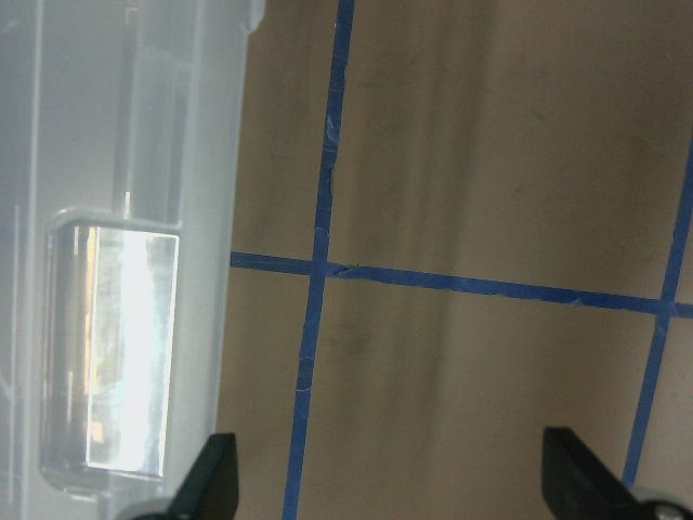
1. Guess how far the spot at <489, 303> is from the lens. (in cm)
Approx. 33.7 cm
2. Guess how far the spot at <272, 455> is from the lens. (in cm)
Approx. 34.9 cm
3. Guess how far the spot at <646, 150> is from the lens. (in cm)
Approx. 32.4 cm
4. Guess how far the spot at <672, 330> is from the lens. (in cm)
Approx. 34.2 cm
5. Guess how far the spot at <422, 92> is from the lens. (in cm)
Approx. 31.7 cm
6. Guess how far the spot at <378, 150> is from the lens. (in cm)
Approx. 32.1 cm
